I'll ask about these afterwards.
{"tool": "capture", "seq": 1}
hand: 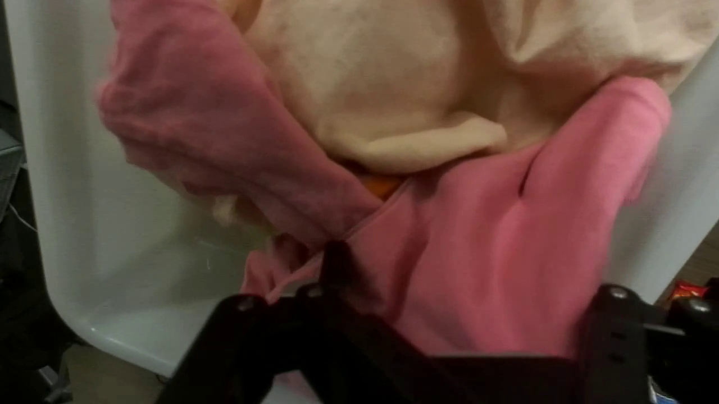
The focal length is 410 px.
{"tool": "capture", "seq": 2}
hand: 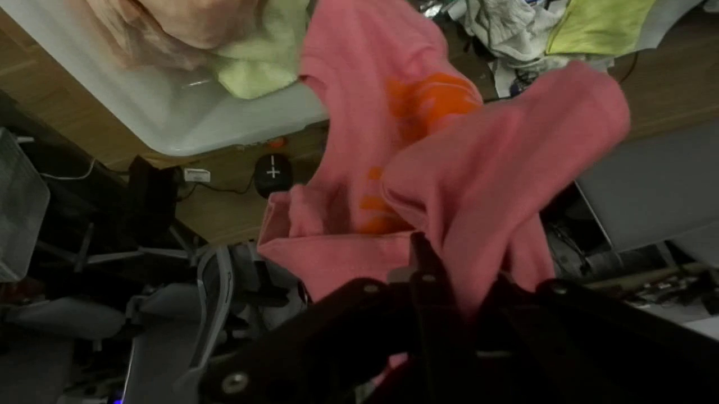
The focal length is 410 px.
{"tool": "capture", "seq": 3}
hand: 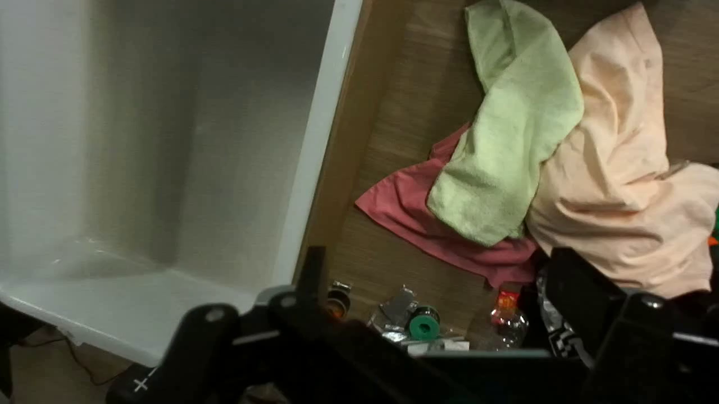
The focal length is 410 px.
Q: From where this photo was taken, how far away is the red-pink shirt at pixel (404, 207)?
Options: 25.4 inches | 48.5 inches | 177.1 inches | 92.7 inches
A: 25.4 inches
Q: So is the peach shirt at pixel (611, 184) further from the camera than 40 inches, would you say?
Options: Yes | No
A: No
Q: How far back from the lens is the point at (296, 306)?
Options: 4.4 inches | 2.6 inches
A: 4.4 inches
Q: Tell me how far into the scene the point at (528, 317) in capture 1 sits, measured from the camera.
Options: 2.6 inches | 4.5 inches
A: 4.5 inches
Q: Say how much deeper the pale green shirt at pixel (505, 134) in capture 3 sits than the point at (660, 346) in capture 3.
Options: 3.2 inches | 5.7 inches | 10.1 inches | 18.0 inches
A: 18.0 inches
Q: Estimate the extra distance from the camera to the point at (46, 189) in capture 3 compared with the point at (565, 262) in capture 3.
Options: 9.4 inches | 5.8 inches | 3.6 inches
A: 9.4 inches
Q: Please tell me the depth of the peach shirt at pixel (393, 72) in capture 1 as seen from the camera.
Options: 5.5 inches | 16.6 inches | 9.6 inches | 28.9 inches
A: 5.5 inches
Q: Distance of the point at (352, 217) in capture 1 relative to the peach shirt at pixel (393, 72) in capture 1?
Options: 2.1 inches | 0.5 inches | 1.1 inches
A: 2.1 inches
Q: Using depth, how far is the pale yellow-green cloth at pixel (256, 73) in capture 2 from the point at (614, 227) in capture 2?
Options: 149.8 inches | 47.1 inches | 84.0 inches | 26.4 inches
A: 47.1 inches
